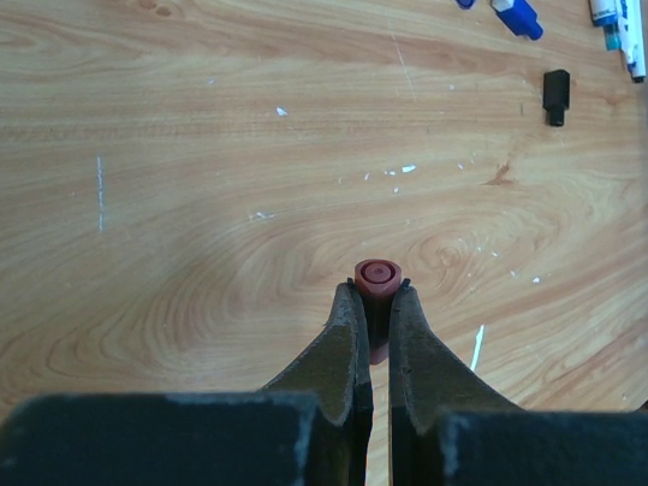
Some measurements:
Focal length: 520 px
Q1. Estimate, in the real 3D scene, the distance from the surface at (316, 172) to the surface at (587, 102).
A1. About 243 mm.

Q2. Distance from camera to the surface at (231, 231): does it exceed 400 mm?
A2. No.

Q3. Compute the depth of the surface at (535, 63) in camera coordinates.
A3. About 304 mm.

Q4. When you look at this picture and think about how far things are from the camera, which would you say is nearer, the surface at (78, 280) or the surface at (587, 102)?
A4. The surface at (78, 280).

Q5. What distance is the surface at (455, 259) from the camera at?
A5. About 259 mm.

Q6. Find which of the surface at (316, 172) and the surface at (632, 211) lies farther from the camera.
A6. The surface at (632, 211).

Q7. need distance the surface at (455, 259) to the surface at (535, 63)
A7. About 142 mm.

